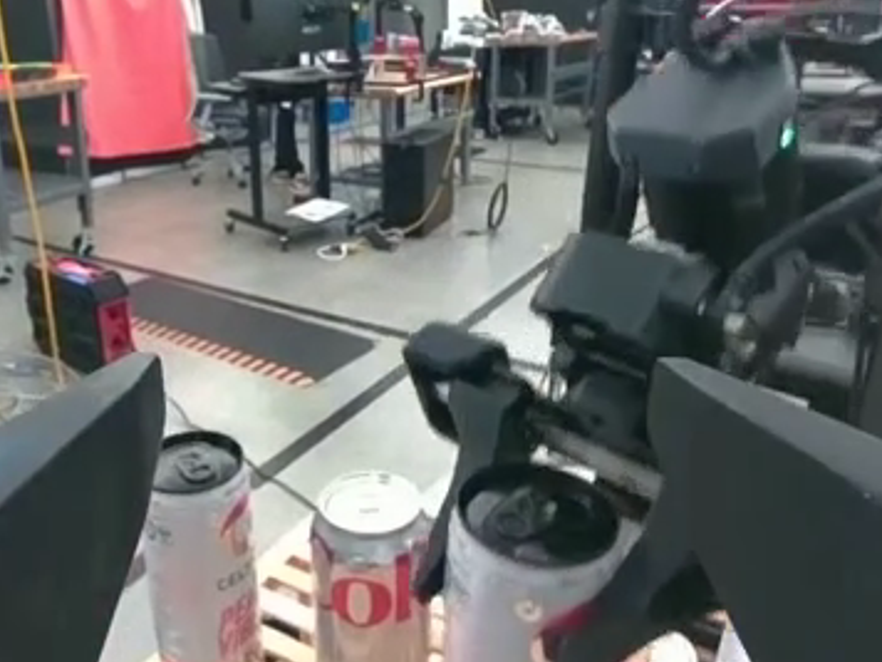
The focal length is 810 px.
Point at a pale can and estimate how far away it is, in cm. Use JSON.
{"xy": [541, 536], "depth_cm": 26.9}
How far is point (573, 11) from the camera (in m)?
6.156
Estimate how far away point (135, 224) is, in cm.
504.2
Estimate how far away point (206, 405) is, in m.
2.878
